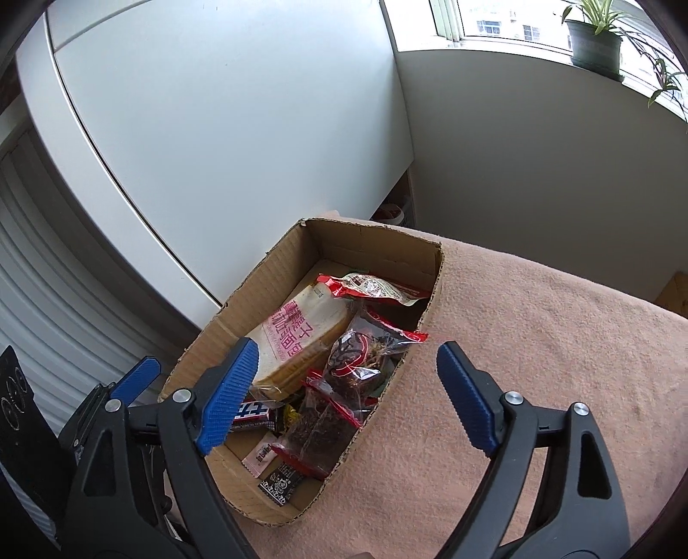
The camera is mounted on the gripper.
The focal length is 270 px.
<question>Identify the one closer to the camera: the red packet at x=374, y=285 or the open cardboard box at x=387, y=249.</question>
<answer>the red packet</answer>
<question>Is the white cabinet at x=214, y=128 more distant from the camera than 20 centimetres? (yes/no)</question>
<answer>yes</answer>
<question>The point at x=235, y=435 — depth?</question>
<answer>about 20.2 centimetres</answer>
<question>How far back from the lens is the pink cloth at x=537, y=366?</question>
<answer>about 17.8 centimetres</answer>
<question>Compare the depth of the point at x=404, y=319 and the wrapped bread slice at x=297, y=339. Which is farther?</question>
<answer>the point at x=404, y=319</answer>
